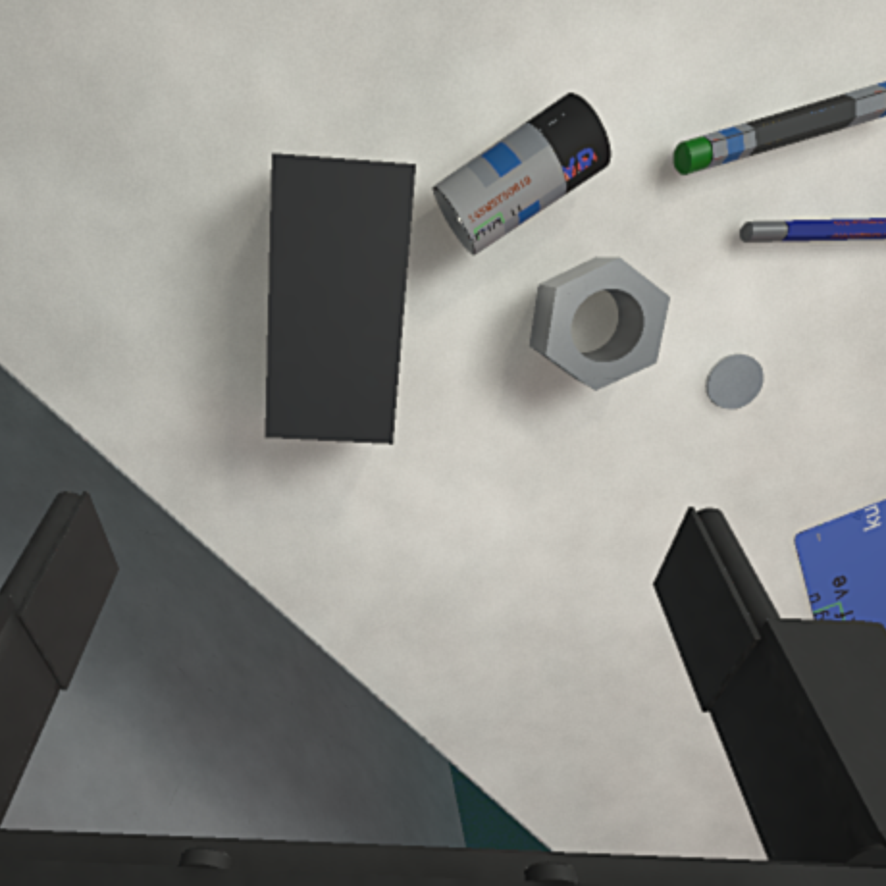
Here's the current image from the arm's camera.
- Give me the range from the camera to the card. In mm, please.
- The card sits about 259 mm away.
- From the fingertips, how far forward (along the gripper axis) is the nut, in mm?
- Estimated 118 mm.
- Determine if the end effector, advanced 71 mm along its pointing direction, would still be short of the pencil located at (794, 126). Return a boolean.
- True
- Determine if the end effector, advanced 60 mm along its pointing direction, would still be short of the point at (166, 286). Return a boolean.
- True
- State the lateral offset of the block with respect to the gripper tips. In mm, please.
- Close to 16 mm to the left.
